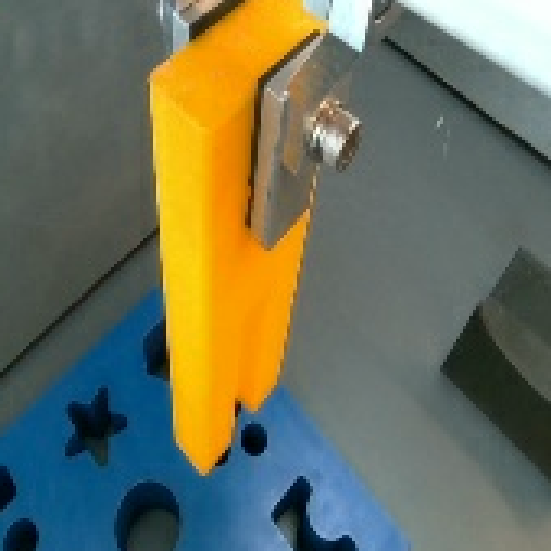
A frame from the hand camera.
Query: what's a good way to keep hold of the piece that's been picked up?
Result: grip it firmly by its flat sides
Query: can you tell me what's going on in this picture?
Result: a gripper holds a yellow-orange block with a notched end over a blue board with shaped cutouts, with a dark block off to the right on a grey surface.
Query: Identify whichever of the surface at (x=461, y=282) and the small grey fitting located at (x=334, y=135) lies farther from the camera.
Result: surface at (x=461, y=282)
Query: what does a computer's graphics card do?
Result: it processes and renders the images that get shown on the screen.
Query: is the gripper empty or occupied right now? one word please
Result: occupied
